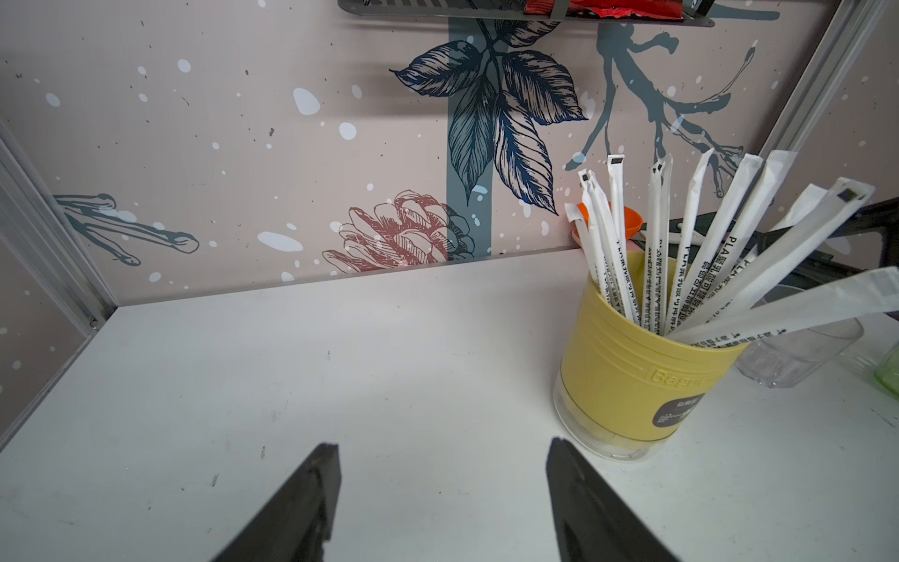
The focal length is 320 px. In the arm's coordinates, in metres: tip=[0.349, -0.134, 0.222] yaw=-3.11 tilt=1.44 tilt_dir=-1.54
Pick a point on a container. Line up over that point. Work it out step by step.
Container: pixel (633, 384)
Going straight down, the gripper lands: below the picture
Offset right in the picture: about 0.145 m
Offset up in the picture: about 0.103 m
Picture right, in the arm's axes = (cos(yaw), sin(yaw)) = (cos(-3.11), sin(-3.11)) = (-1.000, -0.032)
Picture up, in the arm's axes = (-sin(yaw), cos(yaw)) = (0.032, -1.000)
Move = offset right * picture right + offset up * picture up = 0.145 * (-1.000, -0.032) + 0.103 * (0.032, -1.000) = (-0.142, -0.108) m
Target = tip + move = (0.349, -0.134) + (-0.142, -0.108) = (0.207, -0.242) m
Distance to move = sqrt((-0.142)^2 + (-0.108)^2) = 0.178 m
Lined up to begin with (within 0.02 m)? 0.178 >= 0.02, so no
